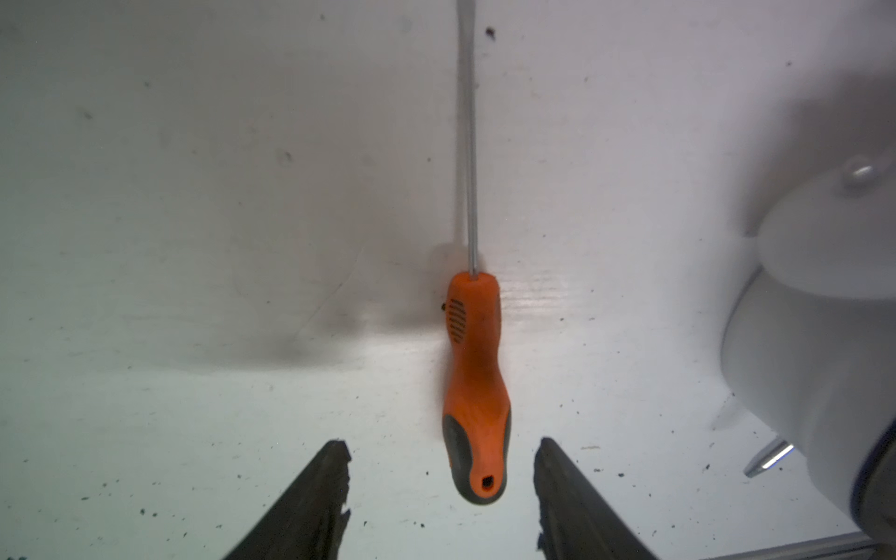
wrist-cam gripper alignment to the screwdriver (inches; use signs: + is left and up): -0.5, 0.2
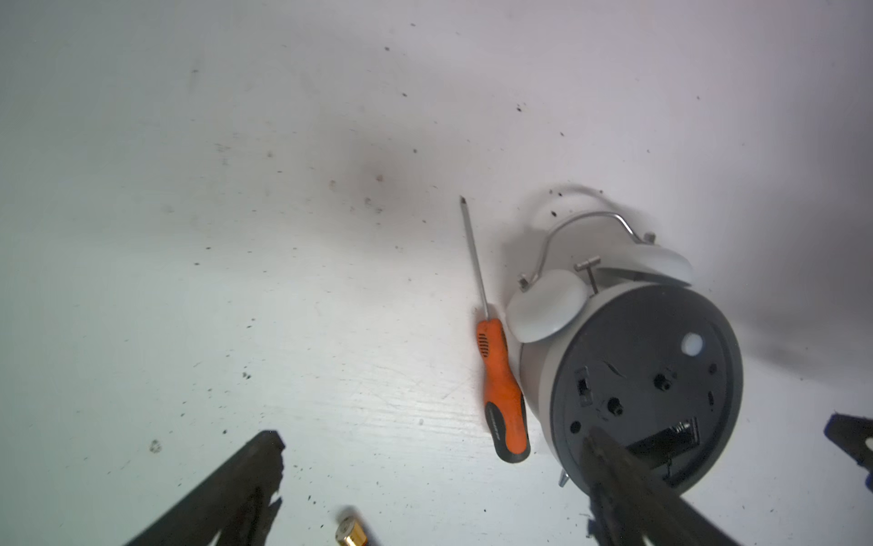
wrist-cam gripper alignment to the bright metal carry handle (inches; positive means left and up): -3.6, 0.8
